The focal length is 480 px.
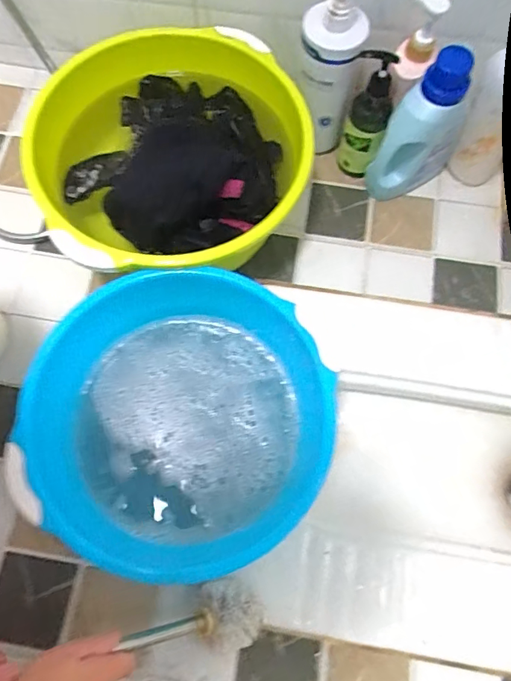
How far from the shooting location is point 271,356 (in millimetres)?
627

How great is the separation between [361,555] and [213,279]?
0.384 meters

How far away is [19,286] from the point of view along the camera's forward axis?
0.745 m

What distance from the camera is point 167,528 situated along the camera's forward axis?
0.546m

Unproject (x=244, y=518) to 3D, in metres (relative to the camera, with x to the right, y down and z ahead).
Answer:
(-0.012, 0.206, 0.553)

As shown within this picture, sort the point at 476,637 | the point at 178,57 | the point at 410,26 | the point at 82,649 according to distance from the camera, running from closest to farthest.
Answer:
the point at 82,649 < the point at 476,637 < the point at 410,26 < the point at 178,57

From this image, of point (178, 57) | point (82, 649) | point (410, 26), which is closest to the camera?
point (82, 649)

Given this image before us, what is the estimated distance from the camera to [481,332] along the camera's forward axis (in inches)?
27.24

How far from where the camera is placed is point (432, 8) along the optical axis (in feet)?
1.926

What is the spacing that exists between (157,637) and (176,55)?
0.742m

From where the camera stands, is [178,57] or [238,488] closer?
[238,488]

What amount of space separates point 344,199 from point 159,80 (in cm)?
33.5

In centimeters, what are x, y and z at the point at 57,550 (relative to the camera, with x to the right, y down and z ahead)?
(-24.5, 26.0, 59.2)

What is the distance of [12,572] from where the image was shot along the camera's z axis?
1.940 feet

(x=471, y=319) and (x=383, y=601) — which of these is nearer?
(x=383, y=601)

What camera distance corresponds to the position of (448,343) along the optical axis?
0.697 meters

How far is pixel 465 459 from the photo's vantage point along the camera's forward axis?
0.759 meters

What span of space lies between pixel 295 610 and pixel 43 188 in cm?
59.5

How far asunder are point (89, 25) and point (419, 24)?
501 mm

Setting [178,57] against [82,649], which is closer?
[82,649]

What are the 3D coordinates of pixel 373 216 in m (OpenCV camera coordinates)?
(0.184, -0.195, 0.749)

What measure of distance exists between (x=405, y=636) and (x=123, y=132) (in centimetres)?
75.3

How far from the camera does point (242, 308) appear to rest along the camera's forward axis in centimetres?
59.9
